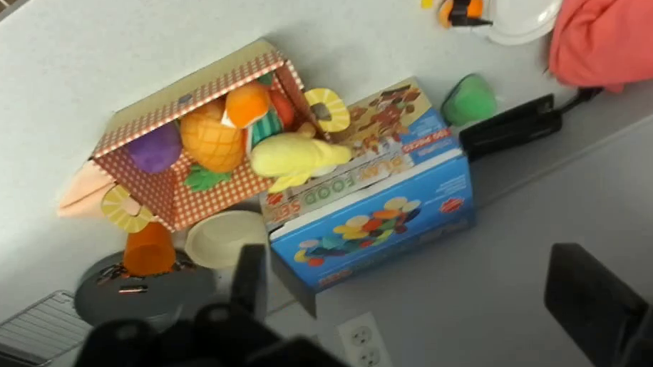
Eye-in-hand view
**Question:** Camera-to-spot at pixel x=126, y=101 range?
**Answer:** 680 millimetres

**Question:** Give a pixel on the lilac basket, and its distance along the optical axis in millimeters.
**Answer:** Lilac basket not found

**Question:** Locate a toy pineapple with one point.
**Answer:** x=212, y=139

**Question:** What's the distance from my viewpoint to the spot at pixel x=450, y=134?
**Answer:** 706 millimetres

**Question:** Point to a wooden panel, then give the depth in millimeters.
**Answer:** Not visible

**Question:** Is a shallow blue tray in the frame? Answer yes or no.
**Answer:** No

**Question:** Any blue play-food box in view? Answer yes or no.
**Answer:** Yes

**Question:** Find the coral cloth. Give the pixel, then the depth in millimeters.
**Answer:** x=645, y=11, 749 millimetres

